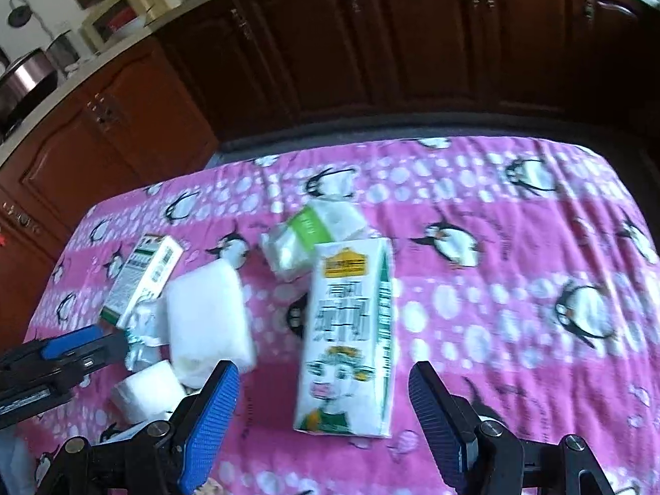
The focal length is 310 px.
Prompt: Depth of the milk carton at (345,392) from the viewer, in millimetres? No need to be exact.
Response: 151

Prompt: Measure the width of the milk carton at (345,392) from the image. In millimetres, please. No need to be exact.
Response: 49

